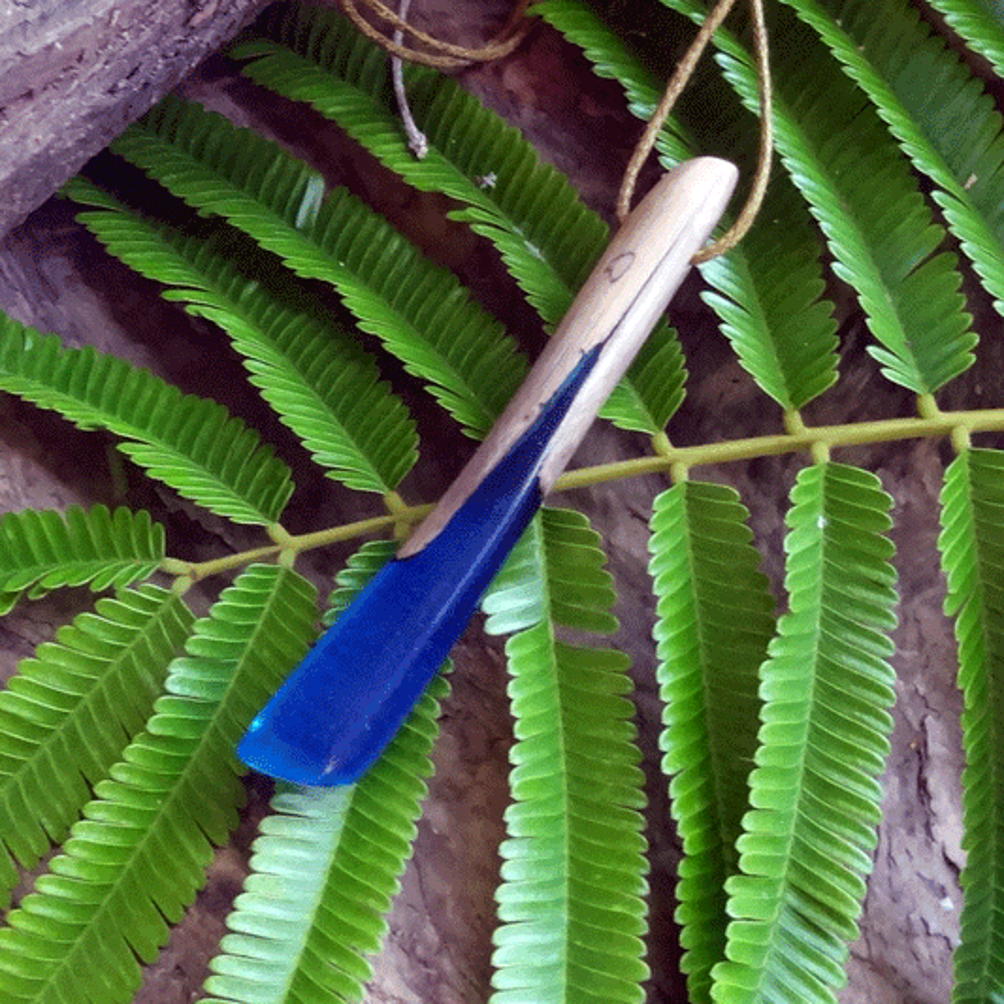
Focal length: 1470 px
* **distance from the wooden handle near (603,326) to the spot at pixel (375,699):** 44 mm
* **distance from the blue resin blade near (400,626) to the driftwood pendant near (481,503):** 15 mm
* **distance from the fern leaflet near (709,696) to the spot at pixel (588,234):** 53 mm
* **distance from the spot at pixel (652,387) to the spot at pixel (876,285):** 26 mm
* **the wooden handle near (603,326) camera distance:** 148 mm
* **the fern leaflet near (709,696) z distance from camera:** 142 mm
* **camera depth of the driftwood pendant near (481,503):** 143 mm
